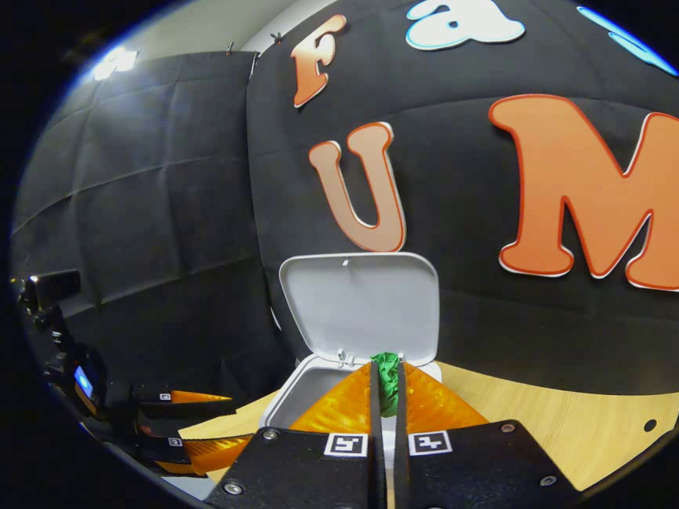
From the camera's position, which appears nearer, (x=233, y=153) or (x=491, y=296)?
(x=491, y=296)

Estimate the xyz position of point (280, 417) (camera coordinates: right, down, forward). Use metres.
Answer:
(-0.090, 0.246, 0.268)

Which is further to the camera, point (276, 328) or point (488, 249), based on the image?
point (276, 328)

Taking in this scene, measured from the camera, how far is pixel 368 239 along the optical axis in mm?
577

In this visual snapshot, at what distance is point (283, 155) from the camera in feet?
2.387

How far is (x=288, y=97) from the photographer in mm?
633

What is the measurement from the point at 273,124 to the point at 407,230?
0.621 m

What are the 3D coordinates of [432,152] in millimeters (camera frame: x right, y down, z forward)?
(153, -200, 379)

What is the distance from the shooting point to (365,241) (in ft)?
1.937

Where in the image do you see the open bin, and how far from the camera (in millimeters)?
(302, 386), 331 millimeters

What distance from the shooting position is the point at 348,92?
0.470 meters

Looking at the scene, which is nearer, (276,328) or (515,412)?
(515,412)

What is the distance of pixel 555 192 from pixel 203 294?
3.272 ft

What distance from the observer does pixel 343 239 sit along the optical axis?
0.652 meters

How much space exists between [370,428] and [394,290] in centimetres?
21.6

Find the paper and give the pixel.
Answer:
(387, 380)

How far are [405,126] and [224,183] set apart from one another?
0.699m

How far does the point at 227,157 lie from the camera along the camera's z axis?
831 mm

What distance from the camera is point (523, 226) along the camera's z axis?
30.7 cm
